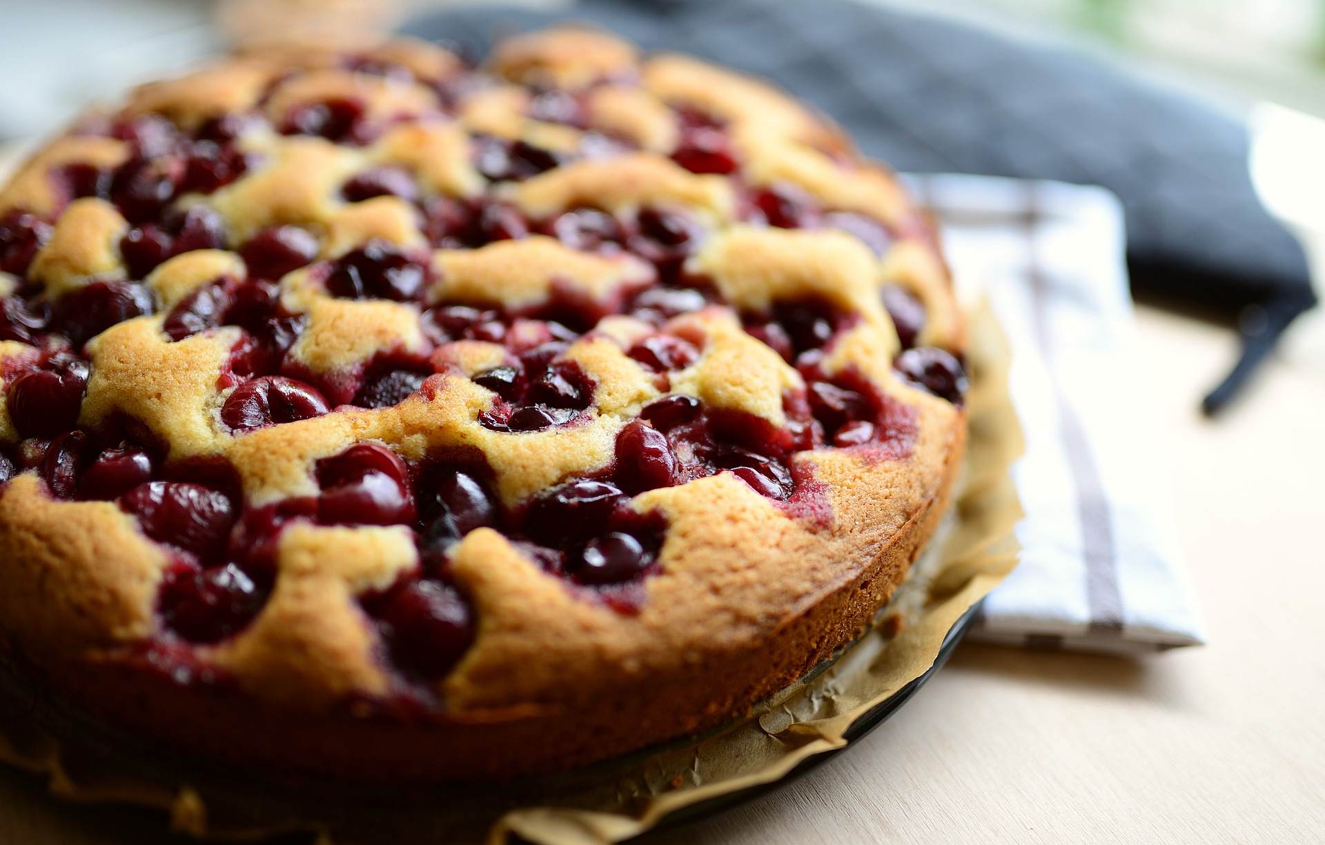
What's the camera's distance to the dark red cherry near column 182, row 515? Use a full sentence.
Along the camera's viewing axis, the dark red cherry near column 182, row 515 is 26.8 cm out.

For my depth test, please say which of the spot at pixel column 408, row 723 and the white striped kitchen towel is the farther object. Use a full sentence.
In terms of distance to the camera, between the spot at pixel column 408, row 723 and the white striped kitchen towel the larger belongs to the white striped kitchen towel.

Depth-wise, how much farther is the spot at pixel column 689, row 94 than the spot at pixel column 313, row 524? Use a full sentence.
The front-to-back separation from the spot at pixel column 313, row 524 back to the spot at pixel column 689, row 94 is 14.0 cm.

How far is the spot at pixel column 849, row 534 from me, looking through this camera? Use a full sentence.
The z-distance from the camera to the spot at pixel column 849, row 534 is 28.5 cm.

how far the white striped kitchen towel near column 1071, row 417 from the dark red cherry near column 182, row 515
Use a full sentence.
distance from the white striped kitchen towel near column 1071, row 417 to the dark red cherry near column 182, row 515 is roughly 21.6 cm

